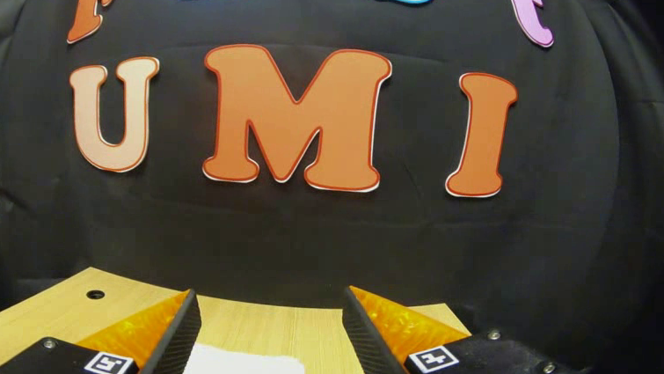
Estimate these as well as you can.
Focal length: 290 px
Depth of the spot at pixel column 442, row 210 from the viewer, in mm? approximately 632 millimetres
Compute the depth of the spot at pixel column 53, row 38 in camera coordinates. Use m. approximately 0.372 metres
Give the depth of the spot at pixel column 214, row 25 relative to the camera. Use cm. approximately 45.1 centimetres
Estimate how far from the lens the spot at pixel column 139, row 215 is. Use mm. approximately 564 millimetres
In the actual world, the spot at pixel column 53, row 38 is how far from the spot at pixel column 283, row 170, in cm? approximately 79.6 centimetres
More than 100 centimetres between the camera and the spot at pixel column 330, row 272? no
